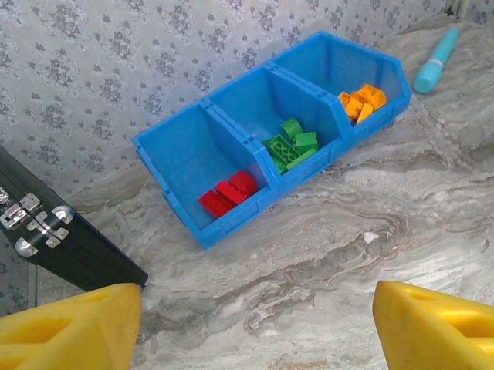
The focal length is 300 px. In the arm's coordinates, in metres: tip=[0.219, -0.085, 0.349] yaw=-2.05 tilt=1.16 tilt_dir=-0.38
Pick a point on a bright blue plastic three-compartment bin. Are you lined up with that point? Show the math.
Bright blue plastic three-compartment bin: at (239, 220)
Going straight down, the gripper lands: below the image
Error right in the image ~ -0.089 m
Error up in the image ~ 0.234 m
Image right, in the arm's axes = (cos(yaw), sin(yaw)) = (cos(-2.05), sin(-2.05)) = (-0.461, -0.887)
Image up, in the arm's axes = (-sin(yaw), cos(yaw)) = (0.887, -0.461)
Move = error right * image right + error up * image up = -0.089 * (-0.461, -0.887) + 0.234 * (0.887, -0.461) = (0.249, -0.029) m
New position = tip + move = (0.219, -0.085) + (0.249, -0.029) = (0.468, -0.114) m
Length of the move = sqrt(0.249**2 + (-0.029)**2) = 0.251 m
Lined up (within 0.02 m)? 0.251 >= 0.02, so no
